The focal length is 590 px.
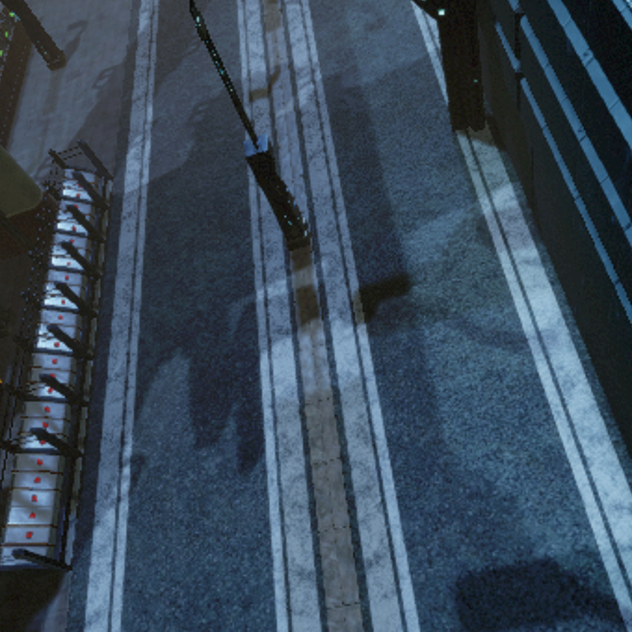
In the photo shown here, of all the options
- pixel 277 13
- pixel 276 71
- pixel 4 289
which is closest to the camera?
pixel 4 289

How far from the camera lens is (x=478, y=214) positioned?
1253 centimetres

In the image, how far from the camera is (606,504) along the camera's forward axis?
27.4 ft

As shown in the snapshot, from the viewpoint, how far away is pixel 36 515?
1093cm

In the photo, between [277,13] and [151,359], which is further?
[277,13]

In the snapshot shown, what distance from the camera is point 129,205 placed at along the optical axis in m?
16.5

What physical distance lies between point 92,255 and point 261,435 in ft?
23.8

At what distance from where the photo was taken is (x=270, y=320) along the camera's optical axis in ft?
41.3

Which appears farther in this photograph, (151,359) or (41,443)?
(151,359)

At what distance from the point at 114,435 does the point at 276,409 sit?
138 inches

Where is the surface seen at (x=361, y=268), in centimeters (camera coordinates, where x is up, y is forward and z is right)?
(90, 1266, 97)

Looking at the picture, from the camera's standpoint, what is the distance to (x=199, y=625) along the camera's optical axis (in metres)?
9.19

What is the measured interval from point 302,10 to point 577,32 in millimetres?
14102

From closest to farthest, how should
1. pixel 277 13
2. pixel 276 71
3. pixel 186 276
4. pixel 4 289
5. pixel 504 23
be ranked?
1. pixel 504 23
2. pixel 186 276
3. pixel 4 289
4. pixel 276 71
5. pixel 277 13

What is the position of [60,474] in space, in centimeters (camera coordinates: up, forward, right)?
(-317, 1162, -500)

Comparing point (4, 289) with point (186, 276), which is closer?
point (186, 276)

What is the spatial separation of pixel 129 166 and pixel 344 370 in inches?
384

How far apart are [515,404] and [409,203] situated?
540 cm

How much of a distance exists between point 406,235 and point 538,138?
389 centimetres

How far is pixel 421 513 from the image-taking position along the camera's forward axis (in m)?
9.15

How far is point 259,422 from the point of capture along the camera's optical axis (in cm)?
1118

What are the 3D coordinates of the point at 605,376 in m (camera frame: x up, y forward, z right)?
(-0.98, 9.11, 4.57)

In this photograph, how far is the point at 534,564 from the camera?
817 cm
